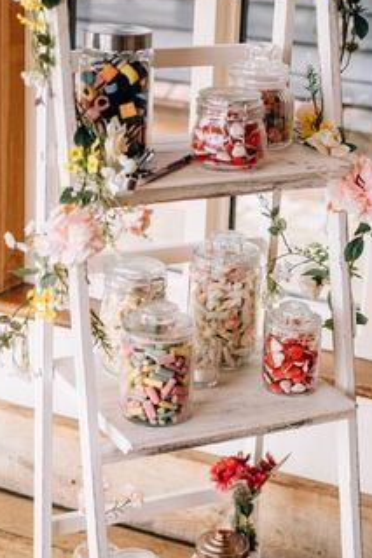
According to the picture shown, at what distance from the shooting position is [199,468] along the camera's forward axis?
268 cm

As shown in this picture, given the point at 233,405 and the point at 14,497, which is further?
the point at 14,497

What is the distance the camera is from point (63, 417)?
282 cm

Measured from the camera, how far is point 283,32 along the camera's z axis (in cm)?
221

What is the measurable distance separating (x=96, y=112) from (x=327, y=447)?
3.44ft

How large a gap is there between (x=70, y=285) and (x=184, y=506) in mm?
641

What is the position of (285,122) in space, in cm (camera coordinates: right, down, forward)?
(17, -27, 208)

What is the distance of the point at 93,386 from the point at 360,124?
38.7 inches

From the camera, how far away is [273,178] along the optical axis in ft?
6.45

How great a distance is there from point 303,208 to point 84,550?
1.00 metres

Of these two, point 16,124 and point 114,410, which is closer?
point 114,410

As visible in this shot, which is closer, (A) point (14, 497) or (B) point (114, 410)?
(B) point (114, 410)

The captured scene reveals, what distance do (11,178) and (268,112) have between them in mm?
926

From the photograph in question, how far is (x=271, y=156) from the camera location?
6.76 ft

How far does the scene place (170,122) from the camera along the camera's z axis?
2.83 metres

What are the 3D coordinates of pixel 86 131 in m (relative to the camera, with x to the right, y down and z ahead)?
(-0.15, -0.23, 1.85)

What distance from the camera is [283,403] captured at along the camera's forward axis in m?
2.08

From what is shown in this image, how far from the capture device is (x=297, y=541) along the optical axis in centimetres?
263

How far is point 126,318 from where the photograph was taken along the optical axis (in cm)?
202

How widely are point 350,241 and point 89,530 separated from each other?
682 millimetres

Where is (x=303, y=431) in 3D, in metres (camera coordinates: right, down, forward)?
(0.25, 0.33, 2.61)
